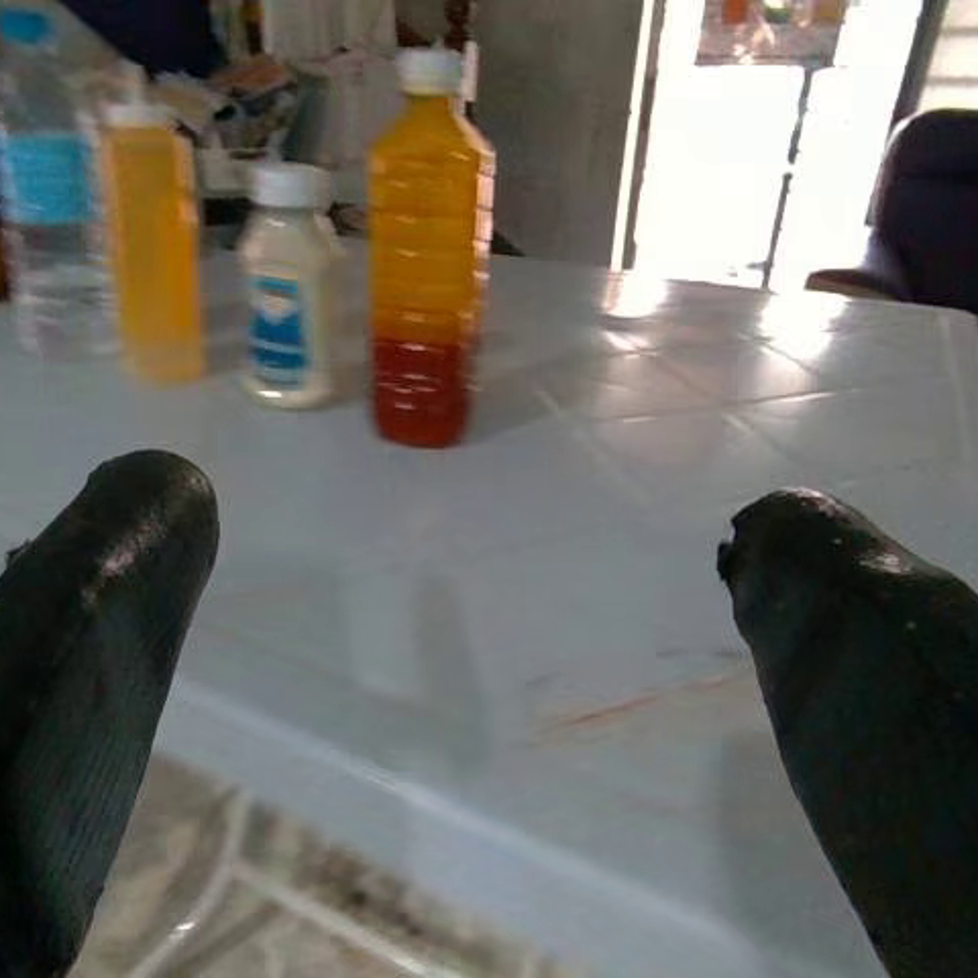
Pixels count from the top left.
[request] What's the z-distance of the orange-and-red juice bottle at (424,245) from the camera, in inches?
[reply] about 15.7 in
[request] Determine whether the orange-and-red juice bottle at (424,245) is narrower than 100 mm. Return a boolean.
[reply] true
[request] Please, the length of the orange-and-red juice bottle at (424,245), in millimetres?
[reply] about 193 mm
